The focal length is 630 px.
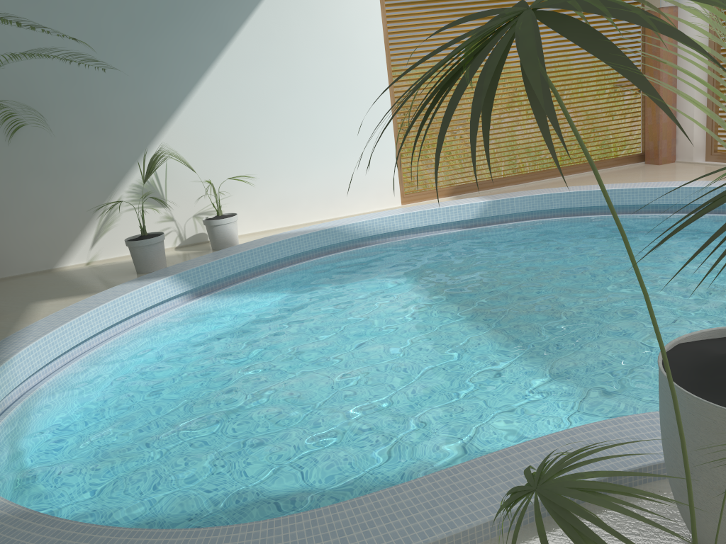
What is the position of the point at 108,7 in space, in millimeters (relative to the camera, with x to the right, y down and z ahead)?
(-2815, -2932, 6962)

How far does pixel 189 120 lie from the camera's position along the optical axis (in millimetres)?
7485

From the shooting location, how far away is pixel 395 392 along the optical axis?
3932 millimetres

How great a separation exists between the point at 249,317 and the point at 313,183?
292 centimetres

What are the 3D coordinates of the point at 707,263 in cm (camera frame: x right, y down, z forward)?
(305, -7, 557)

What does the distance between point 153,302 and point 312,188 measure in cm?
289

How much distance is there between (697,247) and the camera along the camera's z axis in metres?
6.06

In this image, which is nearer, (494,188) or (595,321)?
(595,321)

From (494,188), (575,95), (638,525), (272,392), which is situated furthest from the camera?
(575,95)

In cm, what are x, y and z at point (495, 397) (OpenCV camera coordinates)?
(78, 74, 371)

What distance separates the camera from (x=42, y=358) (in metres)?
4.75

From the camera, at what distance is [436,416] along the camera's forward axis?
141 inches

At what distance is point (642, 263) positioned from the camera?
5.78 metres

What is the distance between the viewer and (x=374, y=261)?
276 inches

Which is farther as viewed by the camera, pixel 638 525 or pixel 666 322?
pixel 666 322

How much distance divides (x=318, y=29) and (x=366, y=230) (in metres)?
2.54

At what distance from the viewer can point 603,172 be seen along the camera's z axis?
367 inches

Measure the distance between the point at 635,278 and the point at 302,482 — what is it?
364 cm

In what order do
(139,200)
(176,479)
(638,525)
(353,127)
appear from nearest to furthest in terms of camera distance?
1. (638,525)
2. (176,479)
3. (139,200)
4. (353,127)

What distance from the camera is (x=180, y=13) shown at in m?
7.20

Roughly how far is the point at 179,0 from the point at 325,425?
18.5 feet

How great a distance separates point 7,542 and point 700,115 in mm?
9581

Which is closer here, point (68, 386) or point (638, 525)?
point (638, 525)
